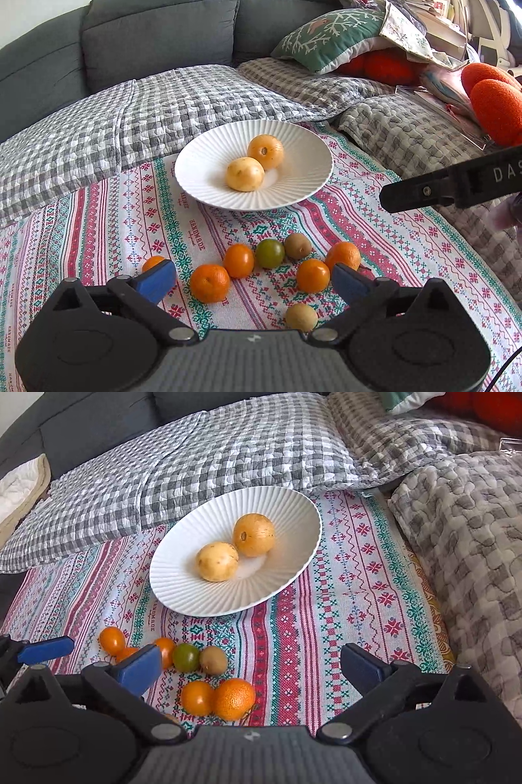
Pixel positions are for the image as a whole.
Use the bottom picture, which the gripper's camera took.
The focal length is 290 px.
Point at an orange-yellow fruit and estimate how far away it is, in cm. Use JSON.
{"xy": [254, 535], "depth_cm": 32.2}
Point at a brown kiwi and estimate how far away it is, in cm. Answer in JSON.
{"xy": [213, 659], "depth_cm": 26.0}
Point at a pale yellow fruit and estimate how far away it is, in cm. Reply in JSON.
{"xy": [217, 561], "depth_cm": 31.9}
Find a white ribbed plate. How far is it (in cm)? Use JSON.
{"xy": [293, 506], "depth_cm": 35.1}
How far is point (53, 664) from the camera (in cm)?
34.5
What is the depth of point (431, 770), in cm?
3.8
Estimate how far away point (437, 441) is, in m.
0.304
